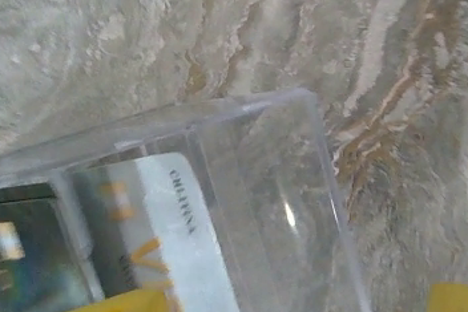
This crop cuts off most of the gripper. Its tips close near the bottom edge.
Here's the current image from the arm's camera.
Checking alignment with the dark card seen at (13, 260): does the arm go left or right? left
What distance along the pointing axis separates the jaws from the white card seen at (200, 288)? Round it. about 4 centimeters
Should the hand be moved left or right to match up with the white card seen at (200, 288)? left
If the end effector travels 3 centimeters straight along where it's pointed, does it stop short of the dark card seen at (13, 260)? yes
